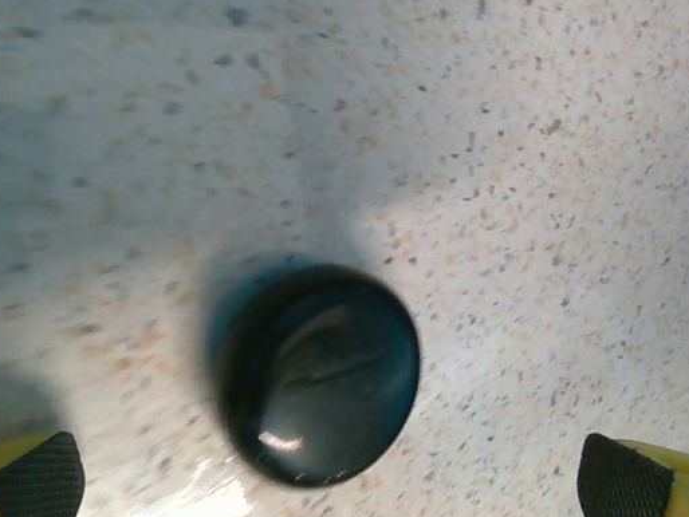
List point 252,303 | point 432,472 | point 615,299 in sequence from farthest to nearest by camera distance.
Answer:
point 615,299 > point 432,472 > point 252,303

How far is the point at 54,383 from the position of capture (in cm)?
9.2

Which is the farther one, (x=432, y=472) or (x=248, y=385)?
(x=432, y=472)

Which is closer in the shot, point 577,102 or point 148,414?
point 148,414

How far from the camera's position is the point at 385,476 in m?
0.147

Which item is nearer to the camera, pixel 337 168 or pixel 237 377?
pixel 237 377

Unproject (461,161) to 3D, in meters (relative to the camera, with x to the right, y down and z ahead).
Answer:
(0.032, -0.027, 0.146)

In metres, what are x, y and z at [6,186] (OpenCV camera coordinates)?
(-0.056, -0.012, 0.084)

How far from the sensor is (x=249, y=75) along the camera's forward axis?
0.348 feet

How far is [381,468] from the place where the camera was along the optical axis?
145mm

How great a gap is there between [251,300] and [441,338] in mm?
68

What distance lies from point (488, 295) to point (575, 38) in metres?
0.085

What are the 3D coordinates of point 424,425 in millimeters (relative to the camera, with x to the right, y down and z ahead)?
(23, 49, 153)

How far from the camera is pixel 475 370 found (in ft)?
0.534

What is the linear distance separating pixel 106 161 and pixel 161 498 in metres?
0.071

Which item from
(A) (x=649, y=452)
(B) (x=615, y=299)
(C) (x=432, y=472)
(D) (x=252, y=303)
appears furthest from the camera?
(B) (x=615, y=299)

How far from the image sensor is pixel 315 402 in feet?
0.340

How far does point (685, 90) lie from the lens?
8.43 inches

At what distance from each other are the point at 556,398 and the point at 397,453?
0.255ft

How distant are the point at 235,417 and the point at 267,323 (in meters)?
0.019

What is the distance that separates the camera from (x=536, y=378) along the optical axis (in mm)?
183

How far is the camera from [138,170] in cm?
9.6

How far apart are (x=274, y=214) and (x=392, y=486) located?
3.46 inches
